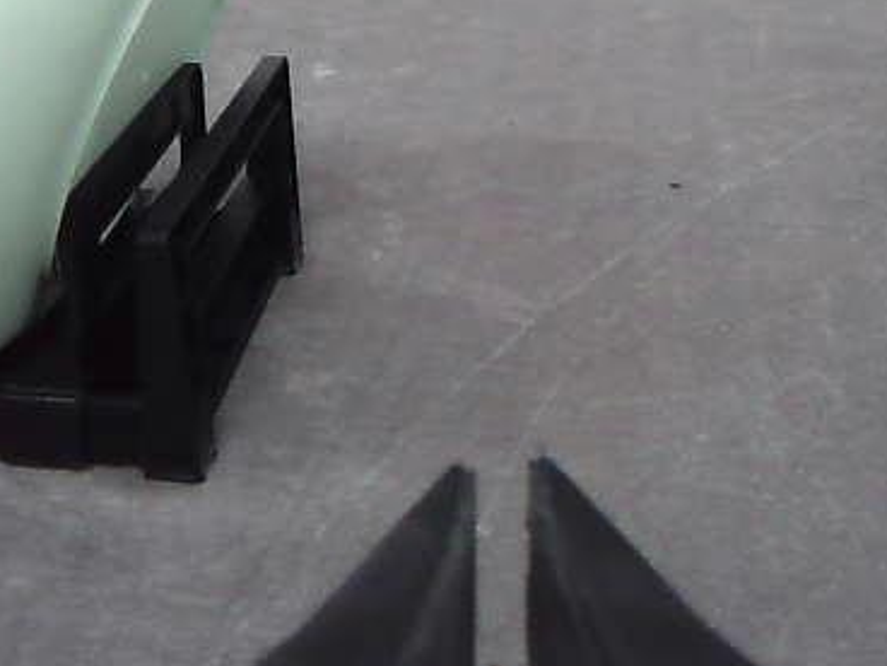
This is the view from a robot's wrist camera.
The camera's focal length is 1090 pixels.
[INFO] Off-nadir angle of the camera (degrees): 54
